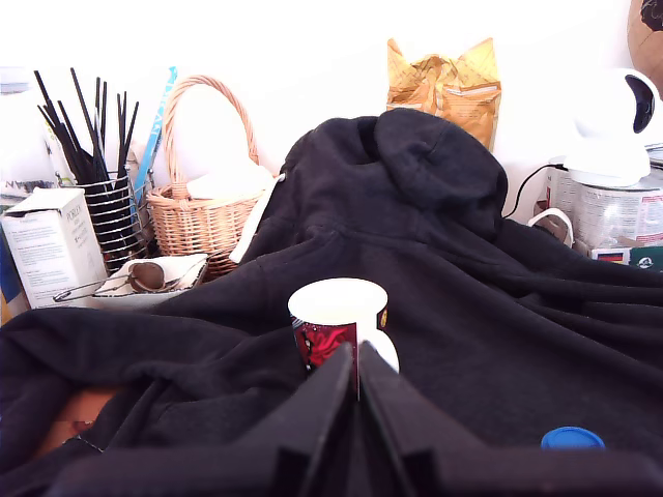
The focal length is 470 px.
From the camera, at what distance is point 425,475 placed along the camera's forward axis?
0.206ft

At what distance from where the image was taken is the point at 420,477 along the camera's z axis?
66 mm

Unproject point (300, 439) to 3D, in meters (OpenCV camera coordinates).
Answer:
(-0.006, 0.033, 0.081)

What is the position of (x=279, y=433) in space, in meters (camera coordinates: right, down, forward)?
(-0.010, 0.033, 0.083)

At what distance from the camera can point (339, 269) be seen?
1.688 ft

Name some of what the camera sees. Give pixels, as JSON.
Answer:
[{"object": "cup", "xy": [336, 322]}, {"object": "wire utensil holder", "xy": [109, 213]}, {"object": "box", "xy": [46, 243]}, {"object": "wicker basket", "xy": [207, 207]}]

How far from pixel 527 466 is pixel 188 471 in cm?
3.9

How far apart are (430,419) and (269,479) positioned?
0.042 metres

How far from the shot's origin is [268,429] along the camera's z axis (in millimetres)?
85

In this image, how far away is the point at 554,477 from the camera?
2.05 inches

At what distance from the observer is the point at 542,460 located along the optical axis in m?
0.055

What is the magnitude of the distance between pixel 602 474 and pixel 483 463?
0.013m

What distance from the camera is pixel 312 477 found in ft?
0.250

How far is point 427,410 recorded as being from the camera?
0.298 feet
